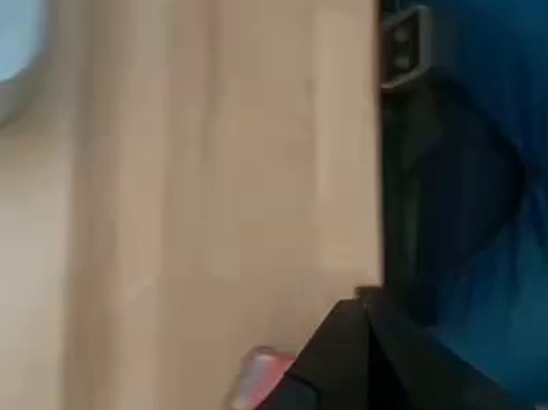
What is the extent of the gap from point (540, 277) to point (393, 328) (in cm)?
64.8

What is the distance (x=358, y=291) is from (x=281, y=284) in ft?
0.162

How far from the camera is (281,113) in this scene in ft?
1.142

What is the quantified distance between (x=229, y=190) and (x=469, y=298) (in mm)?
431

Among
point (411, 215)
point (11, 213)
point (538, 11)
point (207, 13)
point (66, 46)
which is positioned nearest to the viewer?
point (11, 213)

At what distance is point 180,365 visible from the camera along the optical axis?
0.300m

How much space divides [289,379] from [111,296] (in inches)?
9.41

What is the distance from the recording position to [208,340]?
308 millimetres

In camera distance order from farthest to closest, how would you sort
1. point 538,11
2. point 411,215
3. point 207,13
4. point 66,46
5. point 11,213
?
1. point 538,11
2. point 411,215
3. point 207,13
4. point 66,46
5. point 11,213

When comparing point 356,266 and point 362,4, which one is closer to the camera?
point 356,266

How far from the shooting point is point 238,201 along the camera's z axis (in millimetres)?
328

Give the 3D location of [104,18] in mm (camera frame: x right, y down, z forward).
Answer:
(-91, -101, 318)

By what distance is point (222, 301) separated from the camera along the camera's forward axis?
0.315 m

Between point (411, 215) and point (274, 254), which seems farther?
point (411, 215)

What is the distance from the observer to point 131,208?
305 mm

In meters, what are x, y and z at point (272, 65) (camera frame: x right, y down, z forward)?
(0.000, -0.084, 0.352)

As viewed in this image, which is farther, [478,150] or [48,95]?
[478,150]

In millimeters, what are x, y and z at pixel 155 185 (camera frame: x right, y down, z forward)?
(-63, -10, 312)

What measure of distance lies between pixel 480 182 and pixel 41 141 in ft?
1.856

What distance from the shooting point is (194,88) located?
1.084ft

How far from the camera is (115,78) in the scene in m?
0.315

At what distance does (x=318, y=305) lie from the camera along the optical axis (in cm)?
33.5

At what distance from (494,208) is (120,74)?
54.5cm
